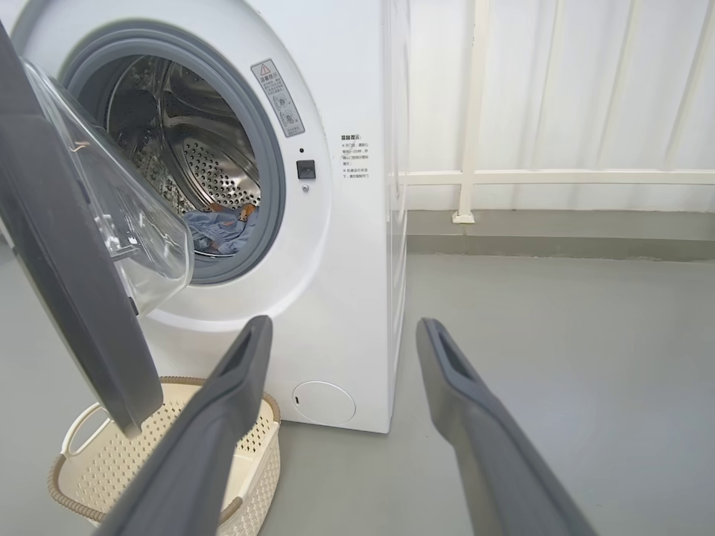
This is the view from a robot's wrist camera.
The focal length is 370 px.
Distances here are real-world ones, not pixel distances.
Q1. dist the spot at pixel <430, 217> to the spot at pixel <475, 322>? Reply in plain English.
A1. Just about 411 millimeters.

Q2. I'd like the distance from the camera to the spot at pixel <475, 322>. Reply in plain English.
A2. Looks like 892 millimeters.

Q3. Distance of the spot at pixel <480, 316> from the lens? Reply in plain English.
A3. 919 millimeters.

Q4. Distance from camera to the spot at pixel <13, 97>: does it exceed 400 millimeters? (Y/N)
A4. N.

